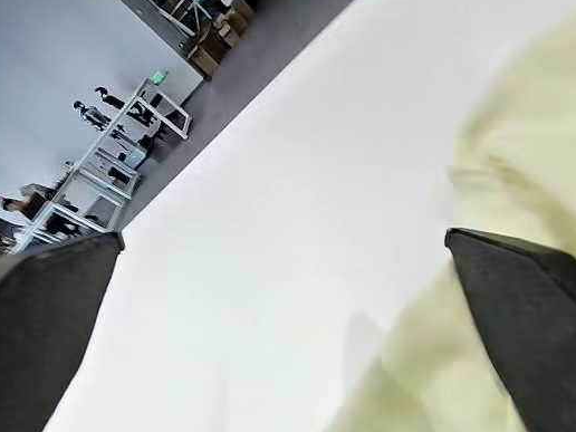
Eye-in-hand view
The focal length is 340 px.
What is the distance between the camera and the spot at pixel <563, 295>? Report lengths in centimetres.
Roughly 5.2 centimetres

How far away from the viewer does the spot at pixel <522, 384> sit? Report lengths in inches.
Roughly 2.5 inches

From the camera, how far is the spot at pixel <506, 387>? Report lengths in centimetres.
Roughly 7.6 centimetres

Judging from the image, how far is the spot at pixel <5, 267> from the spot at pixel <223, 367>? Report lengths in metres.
Roughly 0.143 metres

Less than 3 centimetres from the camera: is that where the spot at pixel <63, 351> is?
Nope

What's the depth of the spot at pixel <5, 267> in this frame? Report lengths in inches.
Roughly 2.6 inches

